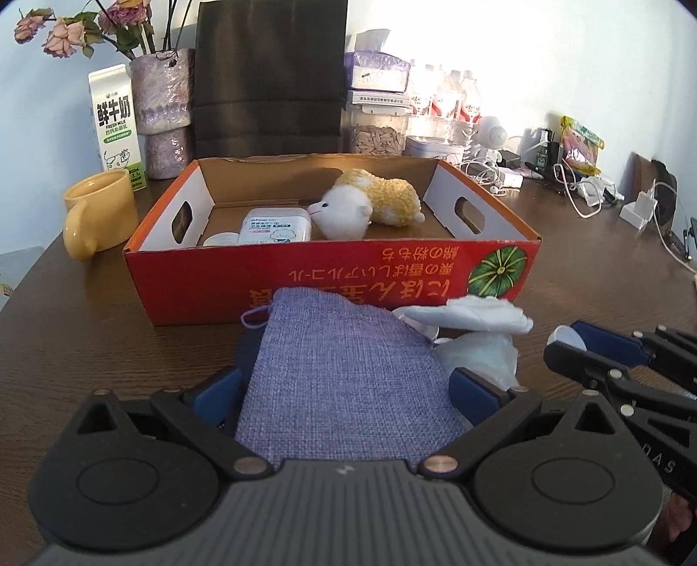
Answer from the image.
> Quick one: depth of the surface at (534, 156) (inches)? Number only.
28
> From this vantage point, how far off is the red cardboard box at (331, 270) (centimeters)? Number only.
22
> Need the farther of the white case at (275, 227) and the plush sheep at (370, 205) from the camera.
plush sheep
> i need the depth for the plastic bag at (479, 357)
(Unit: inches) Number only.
6
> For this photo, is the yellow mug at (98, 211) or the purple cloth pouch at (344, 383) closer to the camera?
purple cloth pouch
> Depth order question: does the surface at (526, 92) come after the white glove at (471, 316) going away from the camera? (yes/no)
yes
